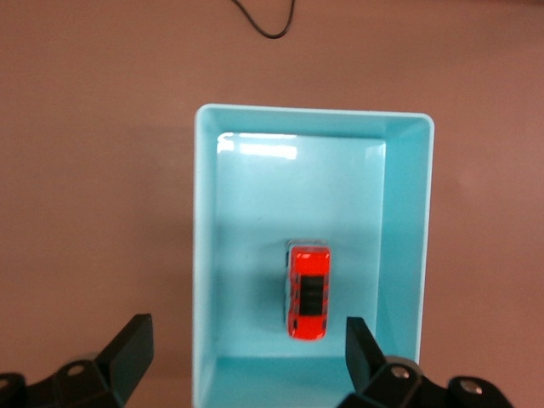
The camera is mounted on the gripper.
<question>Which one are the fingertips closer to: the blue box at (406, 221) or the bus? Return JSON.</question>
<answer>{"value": "bus"}</answer>
